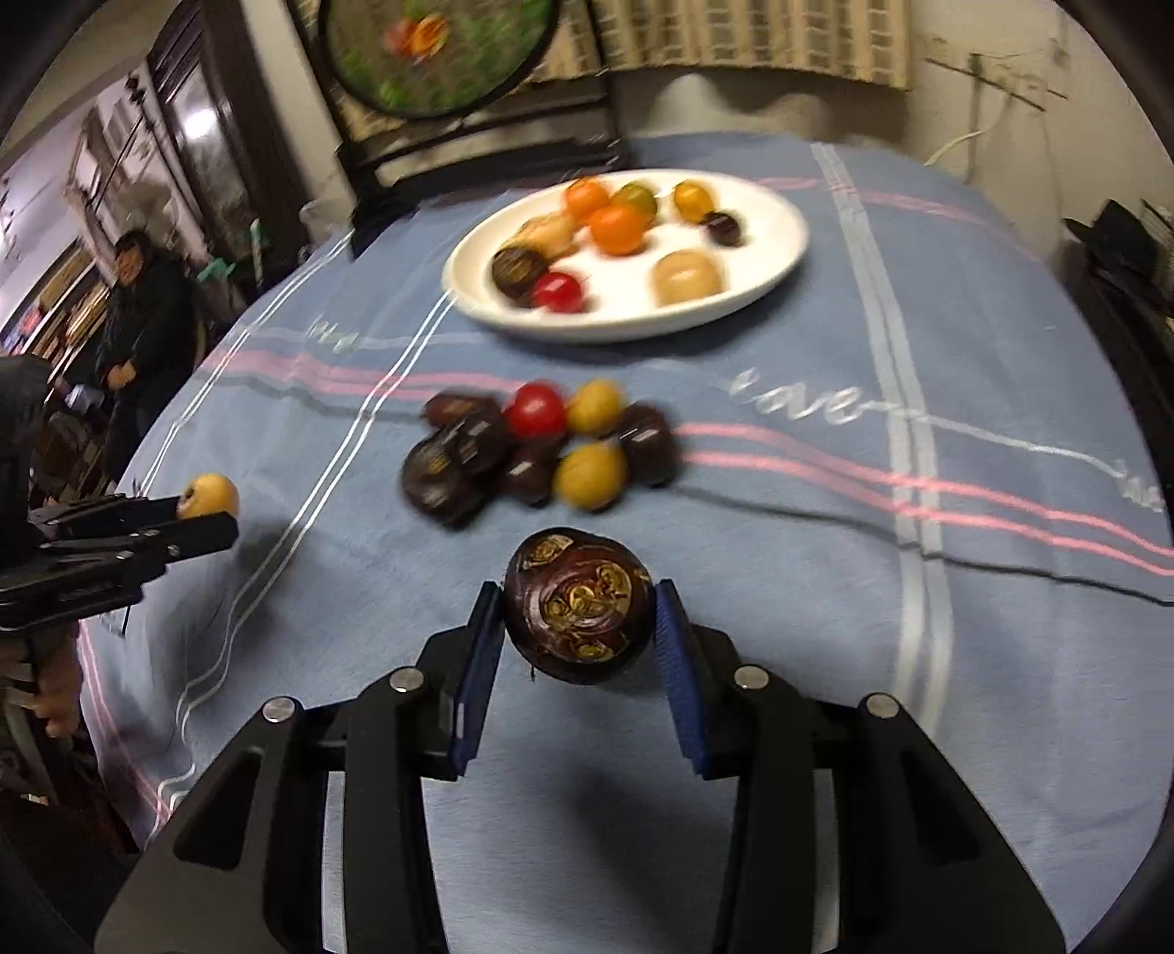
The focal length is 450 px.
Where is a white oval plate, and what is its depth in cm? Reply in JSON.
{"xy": [764, 279], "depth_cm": 21.2}
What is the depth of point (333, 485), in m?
0.243
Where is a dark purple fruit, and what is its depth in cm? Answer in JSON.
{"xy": [578, 607], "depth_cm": 10.8}
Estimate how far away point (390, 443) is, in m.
0.251
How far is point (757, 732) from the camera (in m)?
0.062
